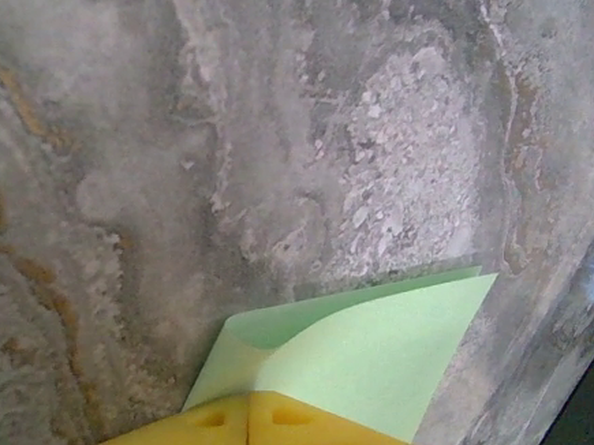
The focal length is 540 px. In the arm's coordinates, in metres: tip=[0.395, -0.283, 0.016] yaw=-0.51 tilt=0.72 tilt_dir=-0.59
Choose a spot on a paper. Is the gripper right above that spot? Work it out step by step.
Paper: pixel (378, 352)
Spot straight below the gripper: (239, 415)
Offset right in the picture ~ 0.044 m
Offset up in the picture ~ -0.012 m (as if seen from straight overhead; perspective puts the point's pixel above the landing spot)
Picture right, in the arm's axes = (cos(yaw), sin(yaw)) = (cos(-0.51), sin(-0.51)) = (0.873, -0.488)
Picture up, in the arm's axes = (-sin(yaw), cos(yaw)) = (0.488, 0.873)
Move = offset right * picture right + offset up * picture up = 0.044 * (0.873, -0.488) + (-0.012) * (0.488, 0.873) = (0.033, -0.032) m
Target = tip + move = (0.395, -0.283) + (0.033, -0.032) = (0.428, -0.315) m
Length of the move = sqrt(0.033**2 + (-0.032)**2) = 0.046 m
Lined up (within 0.02 m)? 0.046 >= 0.02, so no
